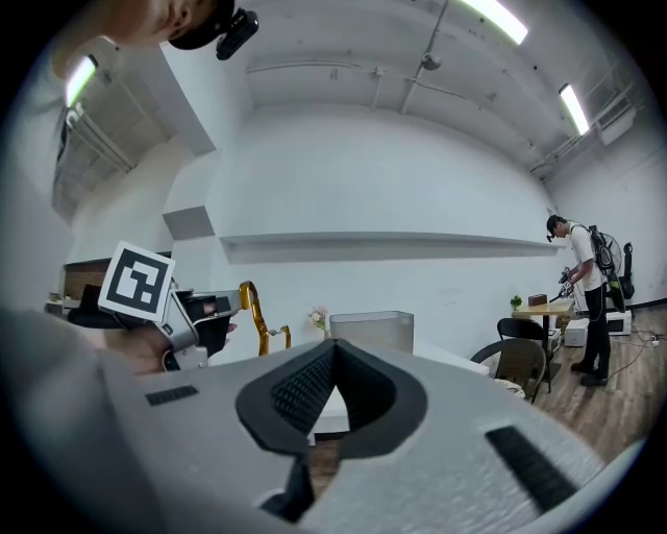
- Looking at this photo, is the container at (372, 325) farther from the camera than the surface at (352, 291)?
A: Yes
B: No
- B: No
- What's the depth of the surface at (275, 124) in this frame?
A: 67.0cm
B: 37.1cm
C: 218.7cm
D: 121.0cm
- D: 121.0cm
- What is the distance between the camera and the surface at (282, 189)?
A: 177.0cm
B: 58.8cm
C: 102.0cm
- C: 102.0cm
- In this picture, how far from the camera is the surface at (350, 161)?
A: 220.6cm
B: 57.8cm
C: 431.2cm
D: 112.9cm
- D: 112.9cm
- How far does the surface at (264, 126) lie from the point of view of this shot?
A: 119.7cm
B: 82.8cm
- A: 119.7cm
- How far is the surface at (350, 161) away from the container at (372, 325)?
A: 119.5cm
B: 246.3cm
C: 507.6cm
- A: 119.5cm
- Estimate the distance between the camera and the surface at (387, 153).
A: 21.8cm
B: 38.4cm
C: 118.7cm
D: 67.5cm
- C: 118.7cm
